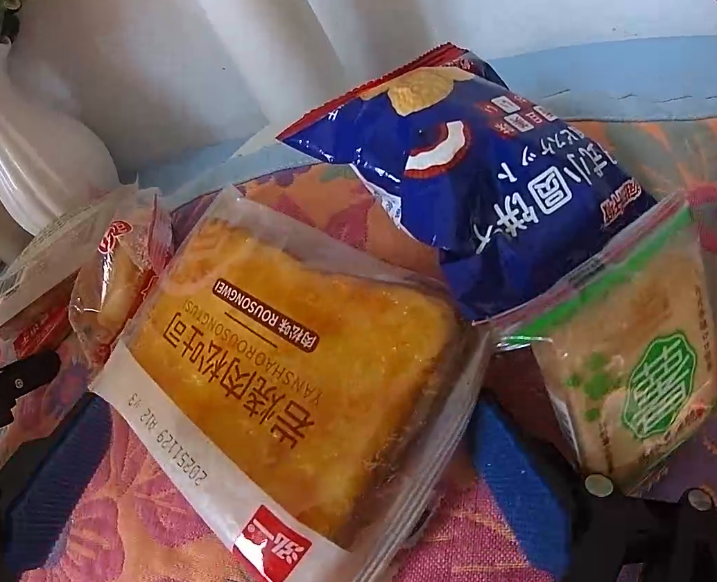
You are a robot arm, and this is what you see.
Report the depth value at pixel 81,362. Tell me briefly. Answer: Pixel 81,362 is at a depth of 0.187 meters.
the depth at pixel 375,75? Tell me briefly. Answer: In this image, the depth of pixel 375,75 is roughly 0.262 meters.
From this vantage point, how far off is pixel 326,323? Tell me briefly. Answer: Pixel 326,323 sits 0.127 meters from the camera.
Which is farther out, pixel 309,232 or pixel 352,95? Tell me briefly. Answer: Depth comparison of pixel 309,232 and pixel 352,95: the farther is pixel 309,232.
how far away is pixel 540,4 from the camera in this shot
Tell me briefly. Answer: In camera coordinates, pixel 540,4 has a depth of 0.208 meters.
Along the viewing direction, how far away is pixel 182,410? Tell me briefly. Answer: Measured from the camera, pixel 182,410 is 0.129 meters away.
